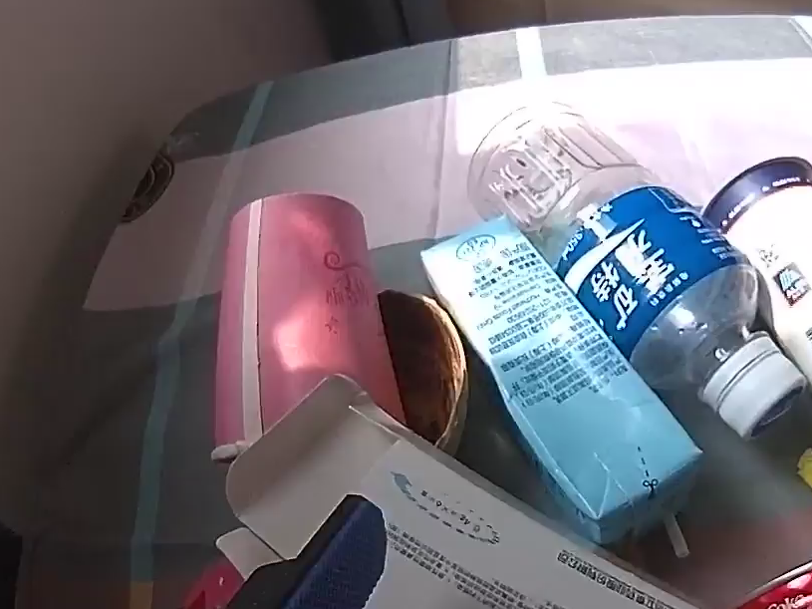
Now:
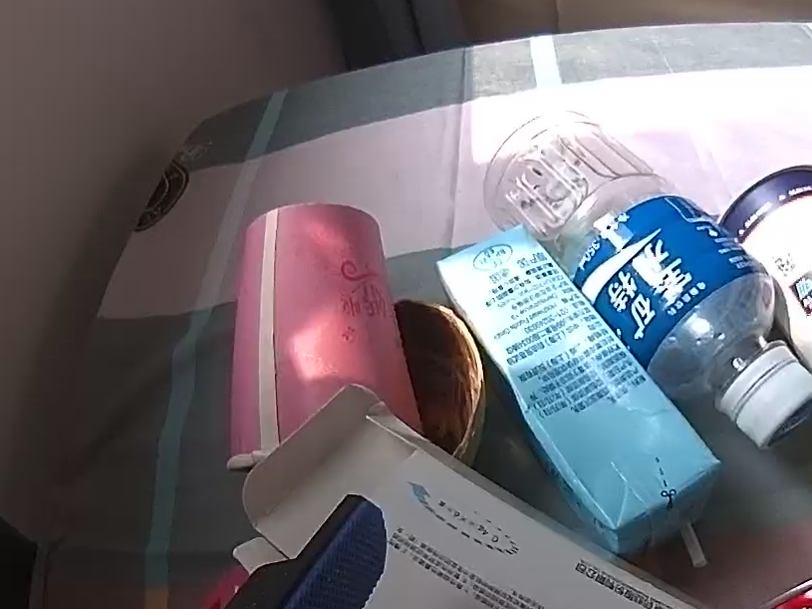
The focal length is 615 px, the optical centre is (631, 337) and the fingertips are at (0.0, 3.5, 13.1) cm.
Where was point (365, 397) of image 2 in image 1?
[347, 387]
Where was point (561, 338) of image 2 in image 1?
[543, 328]
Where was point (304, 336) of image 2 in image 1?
[287, 326]
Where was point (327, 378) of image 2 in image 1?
[310, 368]
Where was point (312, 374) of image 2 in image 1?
[295, 364]
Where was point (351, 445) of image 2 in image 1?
[333, 435]
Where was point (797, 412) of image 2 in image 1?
[779, 402]
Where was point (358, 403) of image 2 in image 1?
[340, 393]
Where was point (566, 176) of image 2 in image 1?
[550, 167]
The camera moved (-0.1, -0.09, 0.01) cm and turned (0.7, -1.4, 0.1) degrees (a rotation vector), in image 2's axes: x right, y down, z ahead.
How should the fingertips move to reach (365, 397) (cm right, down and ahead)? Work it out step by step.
In image 1: (347, 387)
Lens distortion: too large to triangulate
Estimated depth ≈ 16.7 cm
Right of the camera ≈ -7.8 cm
Down from the camera ≈ 1.8 cm
From the fingertips = (right, down, depth) - fingertips = (-7.8, 1.8, 16.7) - (0.0, 3.5, 13.1) = (-7.8, -1.7, 3.6) cm
If I closed now, would that point be between the fingertips? no
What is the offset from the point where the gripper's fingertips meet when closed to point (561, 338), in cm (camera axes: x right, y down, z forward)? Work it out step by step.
In image 1: (543, 328)
Lens distortion: small
With the camera's turn undone = (543, 328) rotated by (-0.7, 1.4, -0.1) degrees = (558, 336)
Disparity in x = 558 - 561 = -3 px, too small to triangulate
Estimated depth ≈ 19.8 cm
Right of the camera = (x - centre x) × depth / focal length = (561 - 631) × 19.8 / 615 = -2.3 cm
Down from the camera = (y - centre y) × depth / focal length = (338 - 337) × 19.8 / 615 = 0.0 cm
From the fingertips = (right, down, depth) - fingertips = (-2.3, 0.0, 19.8) - (0.0, 3.5, 13.1) = (-2.3, -3.5, 6.7) cm
If I closed now, would that point be between the fingertips? no
